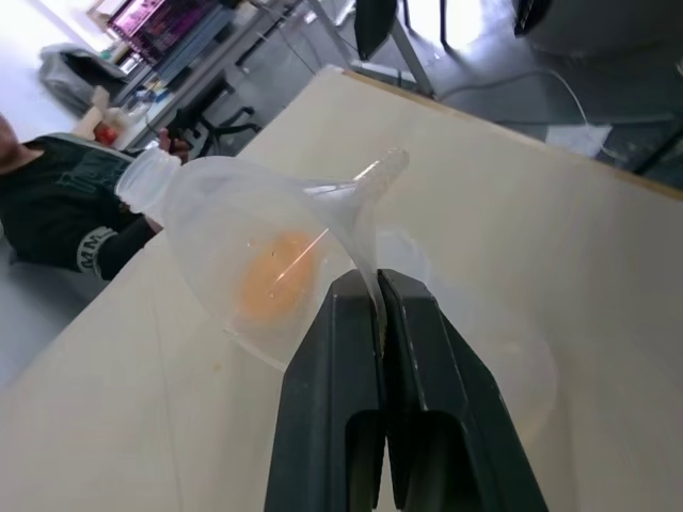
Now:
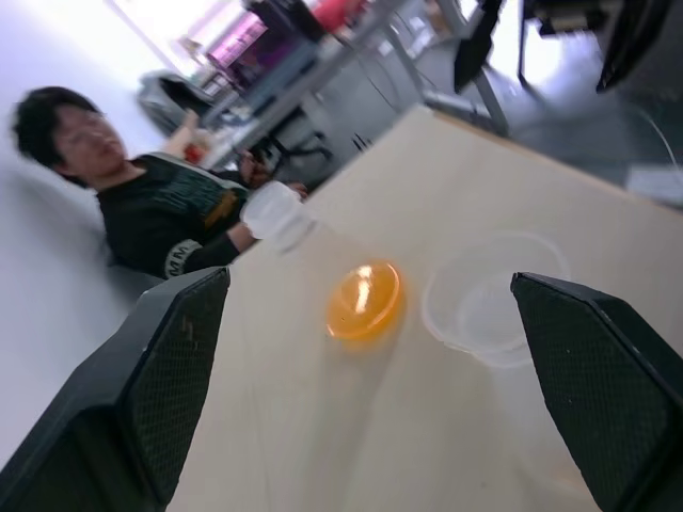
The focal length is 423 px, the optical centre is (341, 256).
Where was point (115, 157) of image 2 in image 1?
[5, 143]
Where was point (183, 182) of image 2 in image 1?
[90, 164]
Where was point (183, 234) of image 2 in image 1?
[94, 221]
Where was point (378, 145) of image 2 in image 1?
[290, 106]
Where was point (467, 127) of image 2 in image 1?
[376, 83]
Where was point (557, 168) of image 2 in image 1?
[461, 116]
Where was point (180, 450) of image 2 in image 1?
on the gripper
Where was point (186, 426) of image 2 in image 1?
on the gripper
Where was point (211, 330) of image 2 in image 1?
on the gripper
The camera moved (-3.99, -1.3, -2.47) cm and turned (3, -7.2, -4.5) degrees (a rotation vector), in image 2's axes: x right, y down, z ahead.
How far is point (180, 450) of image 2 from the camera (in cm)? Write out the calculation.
Same point in image 1: it moves with the camera, so can't triangulate
Estimated depth ≈ 7.2 cm
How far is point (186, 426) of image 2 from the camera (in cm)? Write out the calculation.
Same point in image 1: it moves with the camera, so can't triangulate
Estimated depth ≈ 7.3 cm
